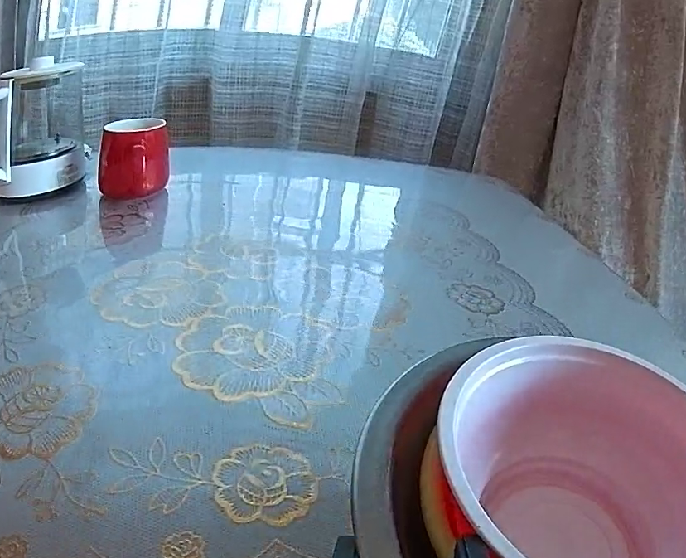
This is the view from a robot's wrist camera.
Prompt: Give me the range from the camera to the point at x=315, y=85.
a) 20.5 inches b) 40.7 inches
Response: b

Prompt: Looking at this photo, what's the depth of the kettle located at x=31, y=135?
a) 36.9 inches b) 21.6 inches
Response: b

Prompt: Need to know the nearer one: the point at x=456, y=417 or the red bowl located at x=611, y=492.
a) the point at x=456, y=417 b) the red bowl located at x=611, y=492
Response: a

Prompt: Range to the point at x=556, y=376?
a) 6.7 inches b) 2.1 inches c) 3.8 inches d) 11.8 inches
Response: a

Prompt: How much larger is the depth of the point at x=339, y=271 than that of the point at x=234, y=296?
a) 4.6 inches b) 2.5 inches
Response: b

Prompt: Any idea how far the red bowl located at x=611, y=492 is from the point at x=515, y=143?
a) 19.4 inches b) 38.8 inches
Response: b

Prompt: Tell me how far it is between the kettle located at x=31, y=135 and the point at x=315, y=85.
a) 12.0 inches b) 24.4 inches c) 49.8 inches d) 5.9 inches
Response: b

